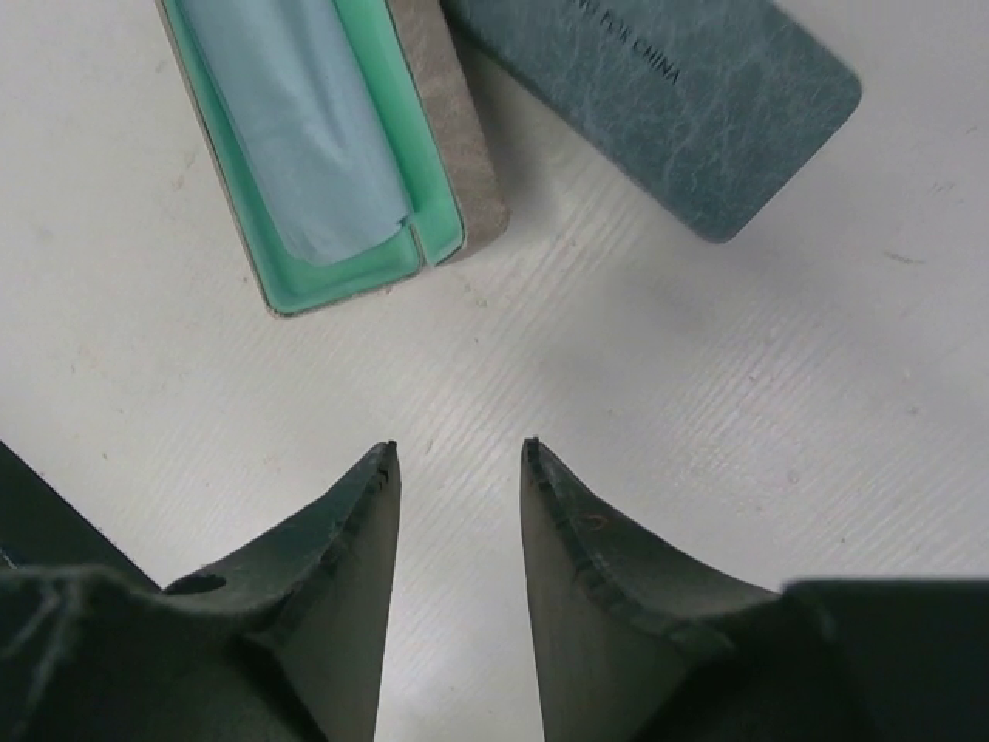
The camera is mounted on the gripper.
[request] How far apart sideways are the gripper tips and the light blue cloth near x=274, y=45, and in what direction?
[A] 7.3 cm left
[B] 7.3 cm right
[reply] A
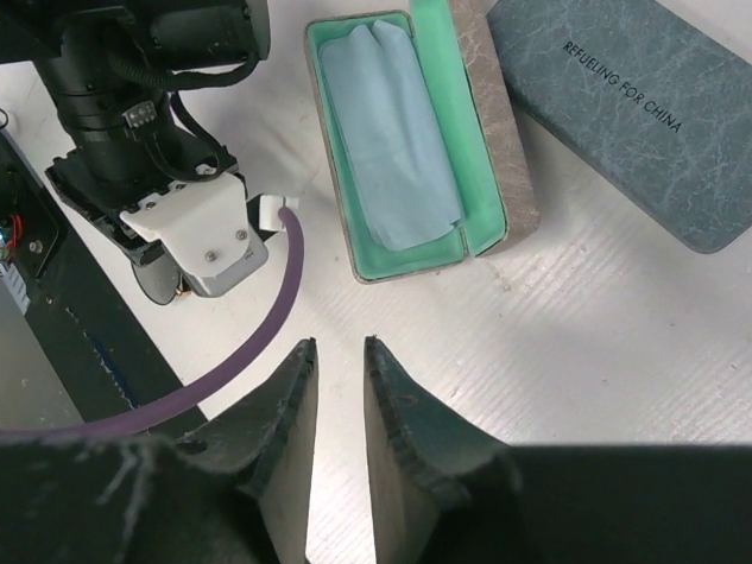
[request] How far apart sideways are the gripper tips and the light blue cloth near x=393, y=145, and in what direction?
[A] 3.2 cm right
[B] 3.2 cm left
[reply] A
